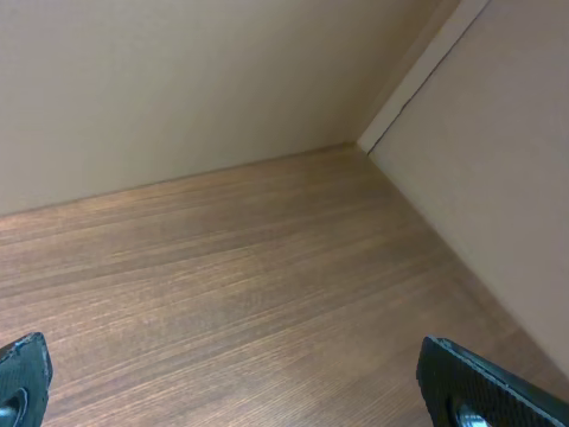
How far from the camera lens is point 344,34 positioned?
49.1 cm

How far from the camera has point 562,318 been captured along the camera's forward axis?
22.26 inches

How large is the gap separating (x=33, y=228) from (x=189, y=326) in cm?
21.5

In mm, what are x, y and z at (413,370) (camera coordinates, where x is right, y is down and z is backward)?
(153, 188, -477)

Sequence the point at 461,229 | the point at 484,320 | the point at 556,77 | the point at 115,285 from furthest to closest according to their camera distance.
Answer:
the point at 461,229, the point at 484,320, the point at 556,77, the point at 115,285

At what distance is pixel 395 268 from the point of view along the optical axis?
576 millimetres

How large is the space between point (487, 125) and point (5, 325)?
0.659 m

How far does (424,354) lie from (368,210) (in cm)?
55.1

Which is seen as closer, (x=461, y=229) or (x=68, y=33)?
(x=68, y=33)

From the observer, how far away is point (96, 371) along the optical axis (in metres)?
0.352

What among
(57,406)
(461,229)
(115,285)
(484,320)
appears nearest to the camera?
(57,406)

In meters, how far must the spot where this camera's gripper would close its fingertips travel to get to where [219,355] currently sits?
0.337

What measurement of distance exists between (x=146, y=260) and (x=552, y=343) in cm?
57.0

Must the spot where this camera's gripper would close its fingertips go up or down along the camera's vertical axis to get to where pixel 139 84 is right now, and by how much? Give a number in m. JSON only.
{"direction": "up", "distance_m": 0.165}

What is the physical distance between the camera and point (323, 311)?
1.594 ft

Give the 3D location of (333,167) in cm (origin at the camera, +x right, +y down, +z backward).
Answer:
(8.3, -7.9, -67.9)

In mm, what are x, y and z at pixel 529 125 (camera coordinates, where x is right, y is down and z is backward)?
(327, -119, -550)

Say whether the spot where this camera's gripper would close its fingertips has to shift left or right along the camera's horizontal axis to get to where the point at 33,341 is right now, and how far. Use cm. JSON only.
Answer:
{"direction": "left", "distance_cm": 4.7}

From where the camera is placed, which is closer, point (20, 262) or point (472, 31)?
point (20, 262)

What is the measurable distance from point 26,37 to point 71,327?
0.884ft

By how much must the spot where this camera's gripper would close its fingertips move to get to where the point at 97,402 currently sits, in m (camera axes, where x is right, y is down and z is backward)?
(-0.162, 0.140, -0.243)

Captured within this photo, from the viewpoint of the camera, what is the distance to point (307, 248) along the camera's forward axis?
0.542m

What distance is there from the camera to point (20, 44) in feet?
0.916

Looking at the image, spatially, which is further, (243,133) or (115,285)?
(243,133)

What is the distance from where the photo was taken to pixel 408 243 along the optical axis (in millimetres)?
619

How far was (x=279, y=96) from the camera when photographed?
517 mm

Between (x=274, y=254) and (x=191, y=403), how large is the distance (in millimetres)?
213
